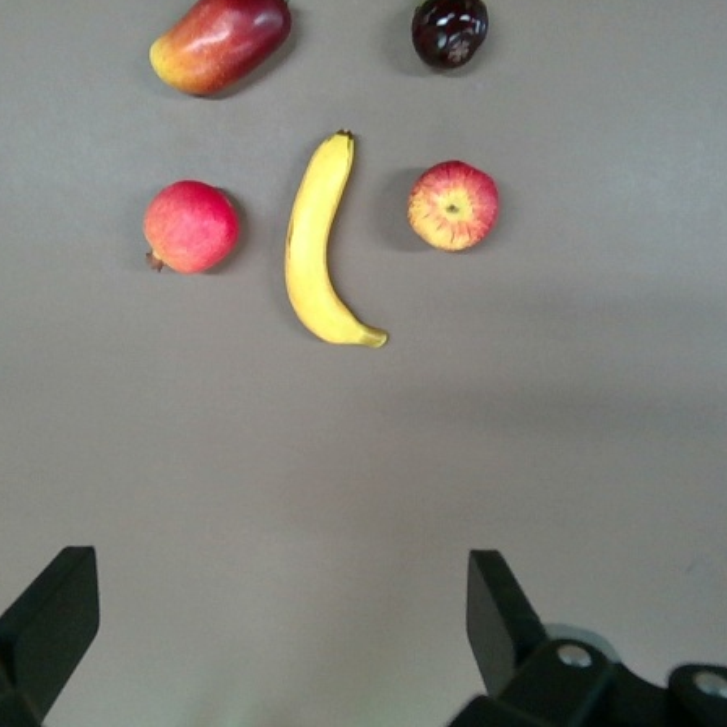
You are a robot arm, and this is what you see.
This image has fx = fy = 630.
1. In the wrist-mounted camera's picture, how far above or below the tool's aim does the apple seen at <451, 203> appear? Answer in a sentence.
That's 0.145 m up, gripper frame.
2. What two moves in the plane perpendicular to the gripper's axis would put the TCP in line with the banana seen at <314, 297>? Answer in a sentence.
Correction is 0.003 m to the right and 0.069 m up.
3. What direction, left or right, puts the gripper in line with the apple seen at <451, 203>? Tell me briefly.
Right for the apple seen at <451, 203>.
